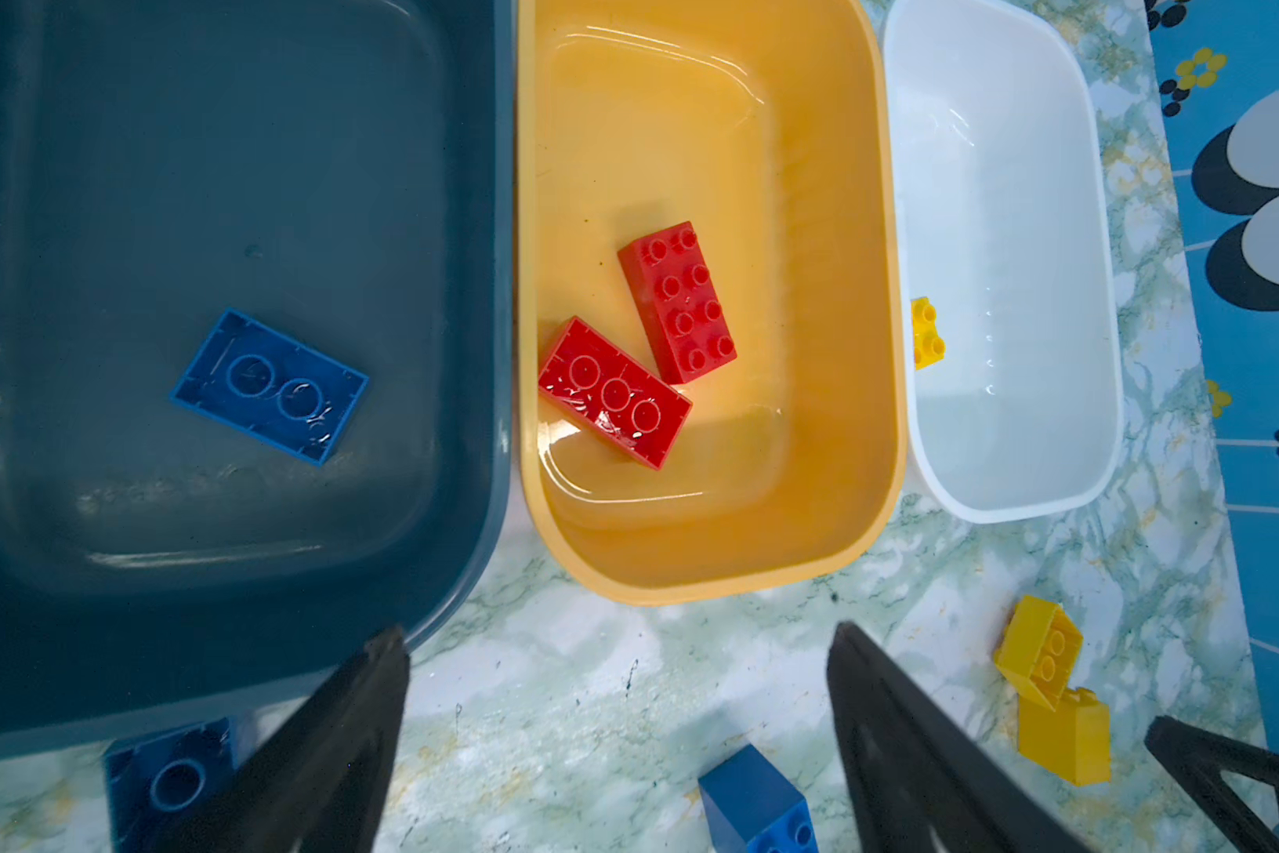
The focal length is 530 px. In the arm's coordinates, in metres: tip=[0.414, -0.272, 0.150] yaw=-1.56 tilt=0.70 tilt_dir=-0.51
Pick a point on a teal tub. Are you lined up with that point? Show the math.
Teal tub: at (197, 156)
Going straight down, the gripper lands at: (482, 524)
Error right in the image ≈ -0.104 m
Error up in the image ≈ 0.127 m
Image right, in the arm's axes = (cos(yaw), sin(yaw)) = (cos(-1.56), sin(-1.56)) = (0.011, -1.000)
Image up, in the arm's axes = (-sin(yaw), cos(yaw)) = (1.000, 0.011)
Move = error right × image right + error up × image up = -0.104 × (0.011, -1.000) + 0.127 × (1.000, 0.011) = (0.126, 0.105) m
Goal = tip + move = (0.414, -0.272) + (0.126, 0.105) = (0.540, -0.167) m
Distance to move = √(0.126² + 0.105²) = 0.164 m
Lined up (within 0.02 m)? 0.164 ≥ 0.02, so no
